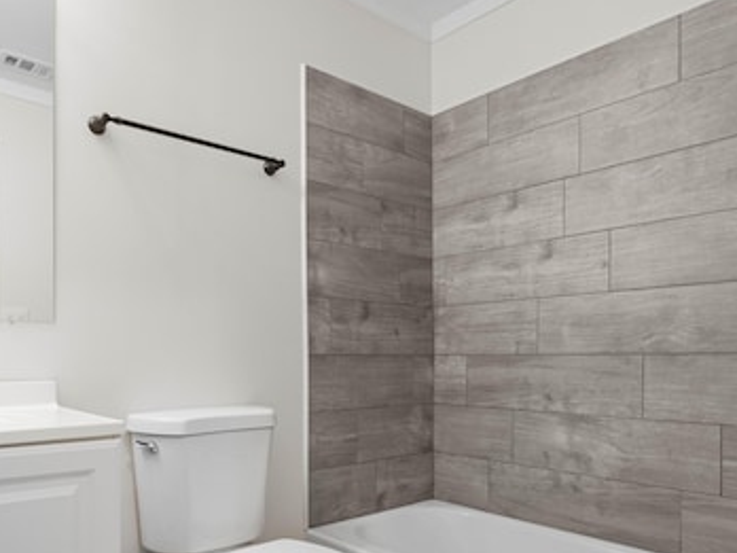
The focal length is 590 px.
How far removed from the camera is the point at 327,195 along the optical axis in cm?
230

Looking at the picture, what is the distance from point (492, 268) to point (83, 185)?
63.2 inches

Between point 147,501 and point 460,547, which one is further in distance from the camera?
point 460,547

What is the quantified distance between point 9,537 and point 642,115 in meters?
2.22

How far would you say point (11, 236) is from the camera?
56.5 inches

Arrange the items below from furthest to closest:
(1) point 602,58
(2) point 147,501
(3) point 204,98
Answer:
(1) point 602,58, (3) point 204,98, (2) point 147,501

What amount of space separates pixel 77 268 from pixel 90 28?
0.70m

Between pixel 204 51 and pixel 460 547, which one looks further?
pixel 460 547

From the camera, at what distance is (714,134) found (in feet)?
6.79

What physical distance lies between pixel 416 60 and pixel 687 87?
1.07 metres

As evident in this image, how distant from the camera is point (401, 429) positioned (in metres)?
2.47

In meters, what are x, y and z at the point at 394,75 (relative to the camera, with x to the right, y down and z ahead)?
(0.08, -0.84, 2.65)

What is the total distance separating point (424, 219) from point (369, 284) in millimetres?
465

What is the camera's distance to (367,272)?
2.41 m

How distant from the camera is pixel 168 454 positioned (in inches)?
60.5

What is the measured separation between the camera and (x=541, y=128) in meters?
2.45

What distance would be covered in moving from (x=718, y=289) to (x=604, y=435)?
574 mm

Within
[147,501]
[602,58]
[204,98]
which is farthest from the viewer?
[602,58]

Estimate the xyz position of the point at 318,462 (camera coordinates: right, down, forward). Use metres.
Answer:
(-0.20, 0.70, 2.15)

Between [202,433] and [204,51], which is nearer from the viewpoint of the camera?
[202,433]

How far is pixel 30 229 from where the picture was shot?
1.47 metres

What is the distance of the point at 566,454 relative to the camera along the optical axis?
2238 millimetres

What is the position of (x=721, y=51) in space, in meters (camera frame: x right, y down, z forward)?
(1.01, -0.66, 2.09)
